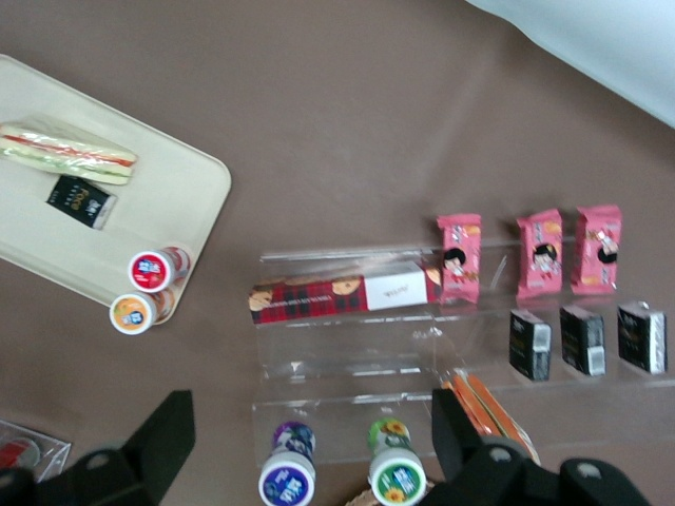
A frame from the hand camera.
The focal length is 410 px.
### distance from camera to pixel column 306, row 259?
(1) 0.604 m
(2) 1.205 m
(3) 0.152 m
(4) 0.303 m
1

### From where this photo was taken, how far away is pixel column 424, row 21?
(1) 2.237 m
(2) 0.575 m
(3) 0.904 m
(4) 1.422 m
2

### How far into the scene is pixel column 355, row 303, counting from the camera?
(1) 1.339 m
(2) 0.502 m
(3) 0.819 m
(4) 2.187 m
2

### How far back from the lens is pixel column 377, row 163?
(1) 0.595 m
(2) 0.334 m
1

### What depth does the camera see pixel column 196, row 89 at?
(1) 0.333 m
(2) 0.577 m
2

